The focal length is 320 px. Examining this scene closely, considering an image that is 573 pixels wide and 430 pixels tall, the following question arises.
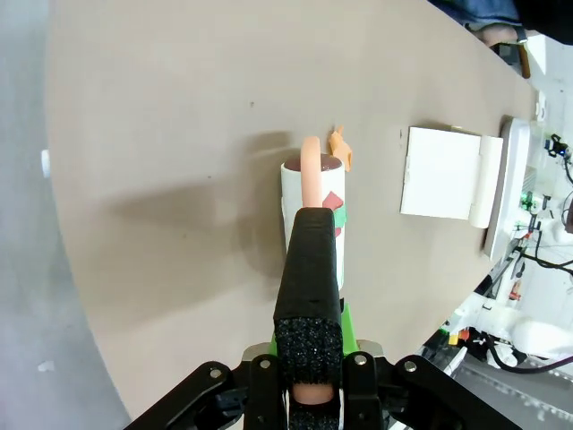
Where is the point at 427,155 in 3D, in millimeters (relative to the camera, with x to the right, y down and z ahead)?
(159, -73, 339)

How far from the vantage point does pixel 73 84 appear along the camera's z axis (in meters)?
0.135

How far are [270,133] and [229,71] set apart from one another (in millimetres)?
55

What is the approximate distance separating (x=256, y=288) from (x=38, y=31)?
235 millimetres

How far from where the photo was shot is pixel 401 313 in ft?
1.538

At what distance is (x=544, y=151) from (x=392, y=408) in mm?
2356

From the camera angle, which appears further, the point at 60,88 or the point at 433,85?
the point at 433,85

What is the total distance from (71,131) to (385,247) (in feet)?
1.101

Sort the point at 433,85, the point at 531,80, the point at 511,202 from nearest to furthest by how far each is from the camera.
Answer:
the point at 433,85, the point at 511,202, the point at 531,80

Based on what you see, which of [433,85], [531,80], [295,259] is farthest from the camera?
[531,80]

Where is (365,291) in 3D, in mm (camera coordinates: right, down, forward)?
(94, 85, 373)

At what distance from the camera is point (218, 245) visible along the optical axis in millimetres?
223

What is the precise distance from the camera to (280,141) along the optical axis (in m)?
0.232

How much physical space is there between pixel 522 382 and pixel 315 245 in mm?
4209

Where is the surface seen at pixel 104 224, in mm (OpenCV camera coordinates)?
(-105, 2, 168)

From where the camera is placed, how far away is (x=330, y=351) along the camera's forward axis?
0.090 meters

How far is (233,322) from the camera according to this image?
0.252 meters

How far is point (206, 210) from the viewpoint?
0.210m

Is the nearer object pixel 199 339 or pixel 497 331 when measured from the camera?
pixel 199 339

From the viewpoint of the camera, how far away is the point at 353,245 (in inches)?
12.91

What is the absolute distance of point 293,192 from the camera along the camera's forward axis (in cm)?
21.4

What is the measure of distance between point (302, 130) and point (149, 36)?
0.132 meters

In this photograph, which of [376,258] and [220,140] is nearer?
[220,140]
